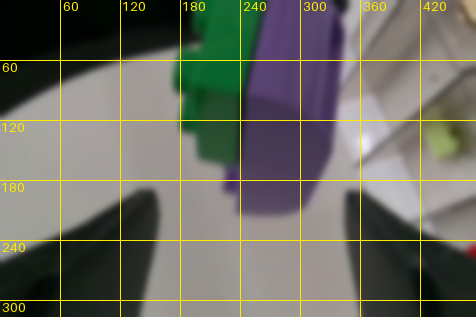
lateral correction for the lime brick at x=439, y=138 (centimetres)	right 16.2
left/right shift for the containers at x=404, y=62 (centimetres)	right 15.1
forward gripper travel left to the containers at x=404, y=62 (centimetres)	29.0
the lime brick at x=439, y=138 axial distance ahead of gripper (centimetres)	18.4
